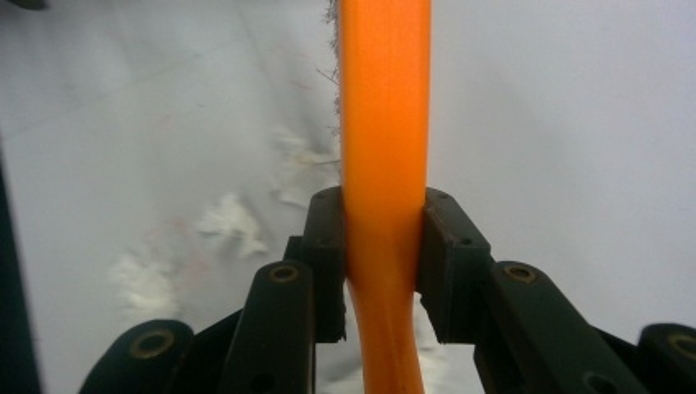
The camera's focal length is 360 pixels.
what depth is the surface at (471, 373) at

20.1 cm

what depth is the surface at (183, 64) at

26.3 cm

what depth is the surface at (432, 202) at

9.7 cm

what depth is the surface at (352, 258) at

9.6 cm

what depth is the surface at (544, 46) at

24.8 cm

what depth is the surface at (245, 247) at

22.6 cm

